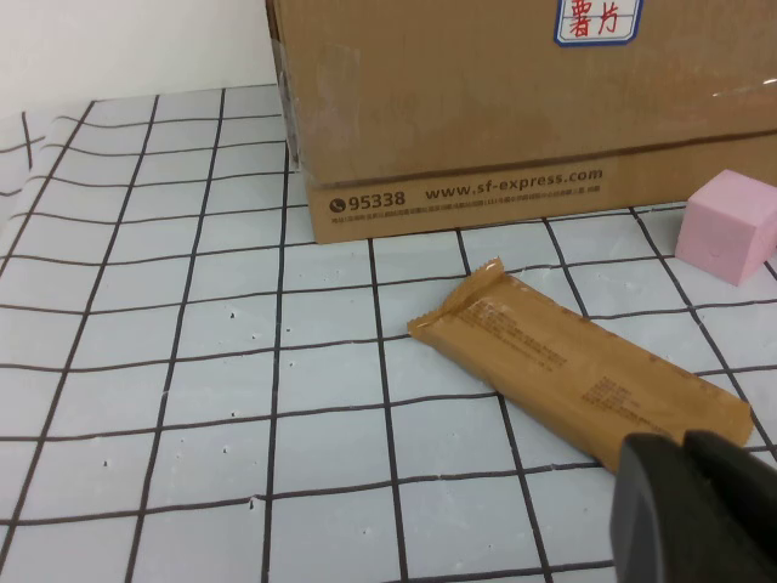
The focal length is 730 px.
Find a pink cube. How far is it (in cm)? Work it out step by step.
Location: (729, 225)
Opposite edges: (714, 275), (750, 178)
Size in the image = √((750 − 714)² + (275 − 178)²) = 103 px
Actual size ≈ 5.1 cm
Depth = focal length × actual size ÷ size in the image = 730 × 5.1 ÷ 103 = 36.1 cm
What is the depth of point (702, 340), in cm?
33.4
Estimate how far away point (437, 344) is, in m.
0.33
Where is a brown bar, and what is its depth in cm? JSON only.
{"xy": [571, 364], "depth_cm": 30.4}
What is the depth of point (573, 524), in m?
0.27
